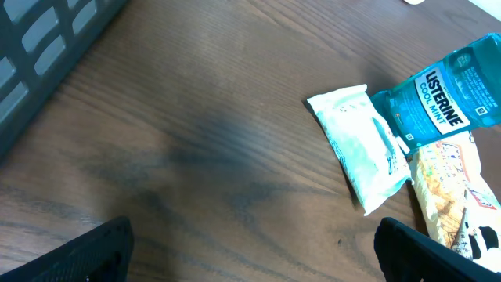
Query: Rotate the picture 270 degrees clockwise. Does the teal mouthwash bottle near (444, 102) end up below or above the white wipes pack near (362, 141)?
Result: Above
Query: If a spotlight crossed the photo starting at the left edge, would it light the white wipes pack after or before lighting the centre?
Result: After
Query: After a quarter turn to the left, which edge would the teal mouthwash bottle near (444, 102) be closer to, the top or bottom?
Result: Top
